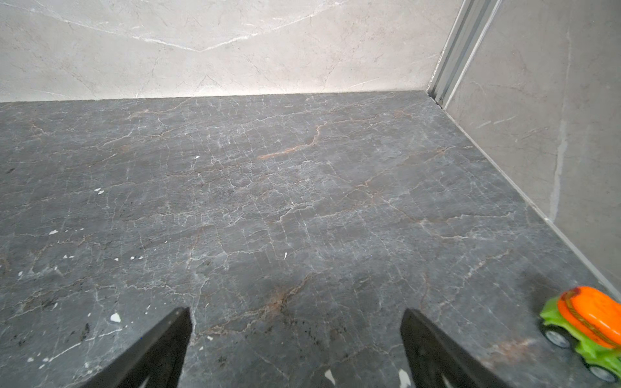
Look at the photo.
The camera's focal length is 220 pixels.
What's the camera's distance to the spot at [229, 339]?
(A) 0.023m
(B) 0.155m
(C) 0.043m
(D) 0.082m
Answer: (B)
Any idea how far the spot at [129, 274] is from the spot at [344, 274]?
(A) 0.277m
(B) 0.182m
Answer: (B)
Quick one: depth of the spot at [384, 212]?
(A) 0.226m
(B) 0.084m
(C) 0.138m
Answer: (A)
